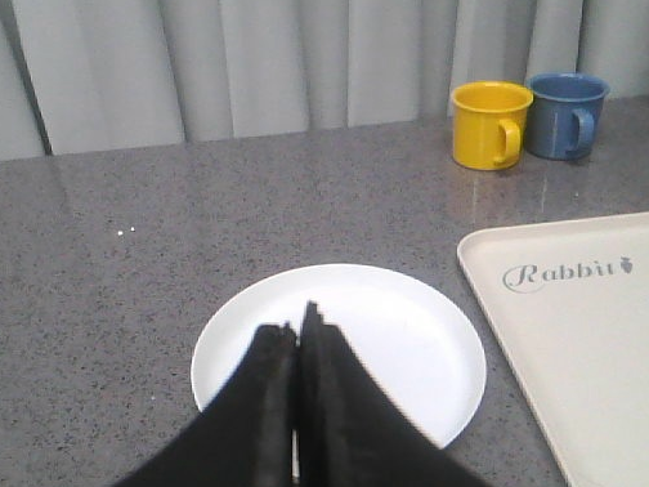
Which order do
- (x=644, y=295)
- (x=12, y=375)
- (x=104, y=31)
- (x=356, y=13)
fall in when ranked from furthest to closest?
1. (x=356, y=13)
2. (x=104, y=31)
3. (x=644, y=295)
4. (x=12, y=375)

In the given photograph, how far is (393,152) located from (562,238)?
21.7cm

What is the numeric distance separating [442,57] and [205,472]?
2.360ft

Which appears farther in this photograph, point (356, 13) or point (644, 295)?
point (356, 13)

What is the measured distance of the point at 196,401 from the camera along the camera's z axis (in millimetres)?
405

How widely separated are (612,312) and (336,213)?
0.798 ft

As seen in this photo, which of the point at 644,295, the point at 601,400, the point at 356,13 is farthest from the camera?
the point at 356,13

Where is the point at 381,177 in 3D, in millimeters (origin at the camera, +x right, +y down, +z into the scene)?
(57, -67, 634)

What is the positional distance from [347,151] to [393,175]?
7.7cm

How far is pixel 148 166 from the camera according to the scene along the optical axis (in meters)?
0.68

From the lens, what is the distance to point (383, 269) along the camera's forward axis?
1.562 feet

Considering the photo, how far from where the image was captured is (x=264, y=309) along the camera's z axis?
46.2 cm

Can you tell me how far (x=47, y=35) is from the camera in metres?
0.63

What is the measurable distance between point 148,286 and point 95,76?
282mm

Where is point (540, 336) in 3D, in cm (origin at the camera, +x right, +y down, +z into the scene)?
(14.4, 6.2, 43.3)

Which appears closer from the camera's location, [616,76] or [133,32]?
[133,32]

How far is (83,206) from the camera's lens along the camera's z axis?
2.020 ft

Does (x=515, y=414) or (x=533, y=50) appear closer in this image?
(x=515, y=414)

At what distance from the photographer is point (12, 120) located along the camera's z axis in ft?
2.22

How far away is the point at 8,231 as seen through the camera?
58.4 centimetres

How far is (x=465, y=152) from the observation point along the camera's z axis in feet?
2.10

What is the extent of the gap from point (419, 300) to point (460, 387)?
77mm

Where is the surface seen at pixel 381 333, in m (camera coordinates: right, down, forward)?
(0.040, 0.063, 0.449)
